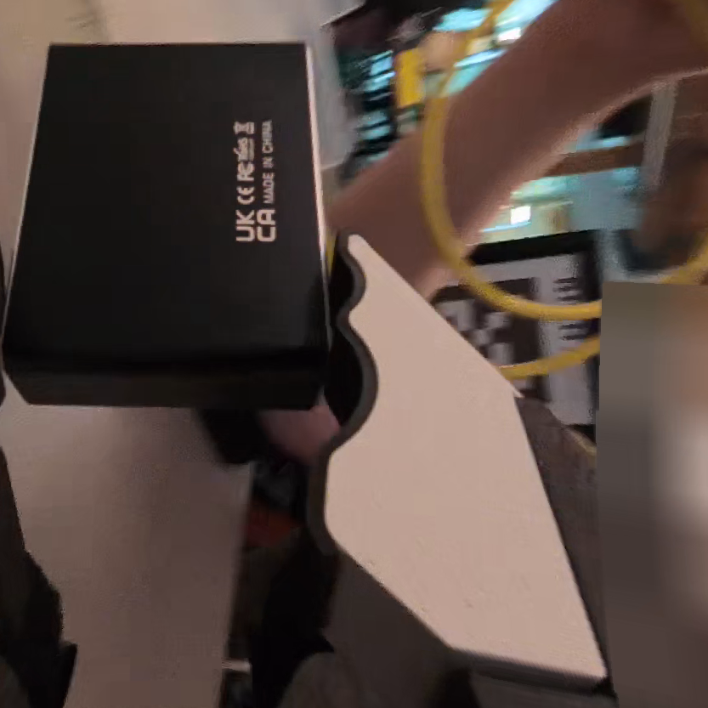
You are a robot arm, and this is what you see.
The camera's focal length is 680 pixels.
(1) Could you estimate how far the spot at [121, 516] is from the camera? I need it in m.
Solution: roughly 0.295 m
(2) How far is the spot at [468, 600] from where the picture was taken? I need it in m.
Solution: roughly 0.073 m
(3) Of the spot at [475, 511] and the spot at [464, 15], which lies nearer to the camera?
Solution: the spot at [475, 511]
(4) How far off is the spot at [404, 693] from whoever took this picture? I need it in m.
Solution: roughly 0.073 m
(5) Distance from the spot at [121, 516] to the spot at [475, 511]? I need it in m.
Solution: roughly 0.249 m
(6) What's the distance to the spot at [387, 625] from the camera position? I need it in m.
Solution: roughly 0.071 m
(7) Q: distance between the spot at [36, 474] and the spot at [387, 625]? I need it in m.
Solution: roughly 0.196 m
